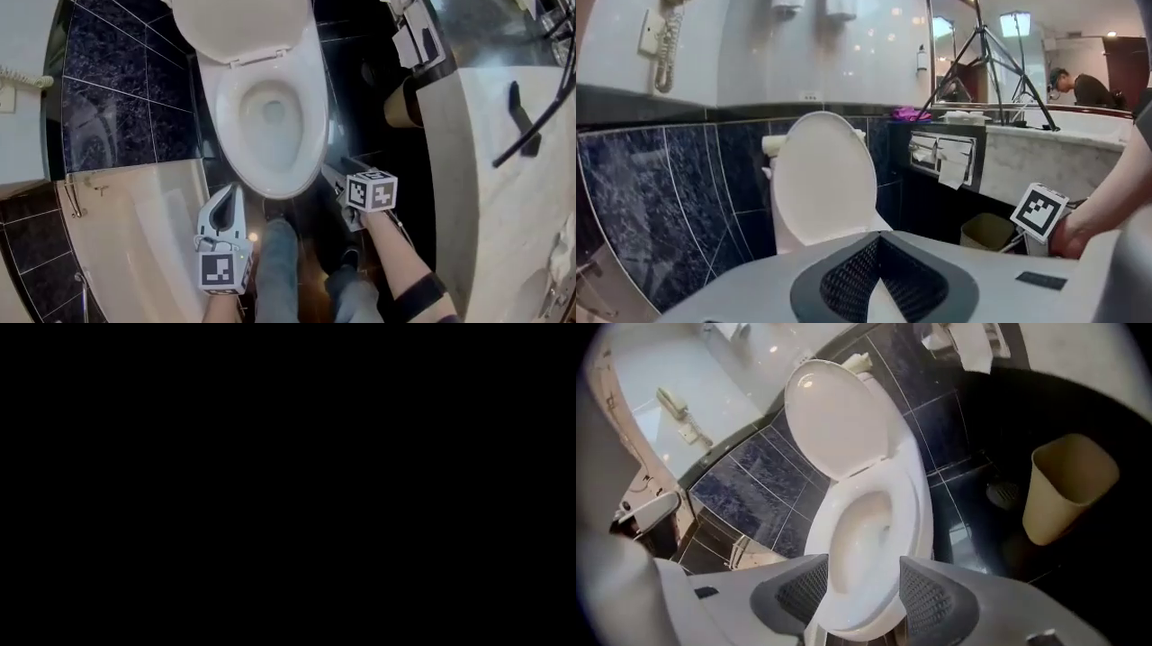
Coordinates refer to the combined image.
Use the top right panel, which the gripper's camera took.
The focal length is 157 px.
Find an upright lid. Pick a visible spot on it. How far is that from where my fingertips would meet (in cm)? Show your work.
Where the fingertips would meet: at (886, 225), depth ~ 11.0 cm
Upright lid: at (820, 180), depth ~ 51.0 cm
Forward = object depth - fingertip depth = 51.0 - 11.0 = 40.0 cm
Right of the fingertips ~ -19.5 cm
Down from the fingertips ~ 4.2 cm
Total distance = sqrt(forward**2 + right**2 + down**2) = sqrt(40.0**2 + (-19.5)**2 + 4.2**2) = 44.7 cm
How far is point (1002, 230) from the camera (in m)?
0.645
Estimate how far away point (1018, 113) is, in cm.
70.7
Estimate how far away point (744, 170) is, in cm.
56.2
